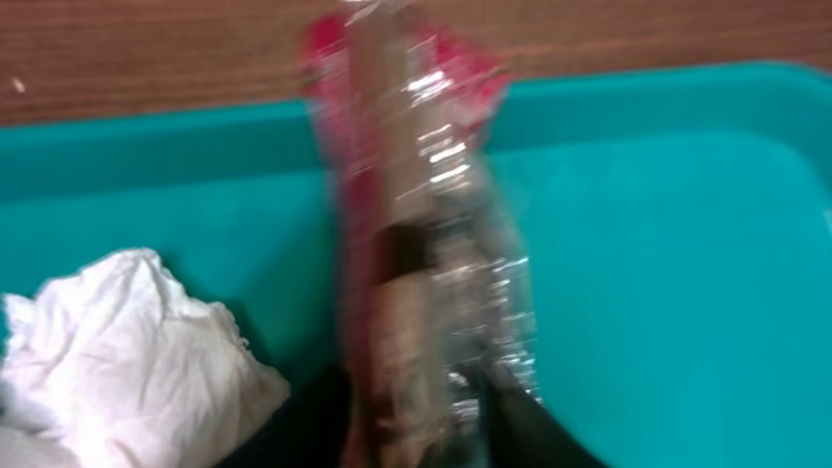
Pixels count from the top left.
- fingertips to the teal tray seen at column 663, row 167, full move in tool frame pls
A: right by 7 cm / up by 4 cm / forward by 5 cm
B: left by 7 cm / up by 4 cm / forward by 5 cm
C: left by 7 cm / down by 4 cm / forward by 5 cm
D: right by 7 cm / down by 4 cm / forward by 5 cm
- A
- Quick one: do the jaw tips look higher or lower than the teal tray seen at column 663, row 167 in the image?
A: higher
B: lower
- B
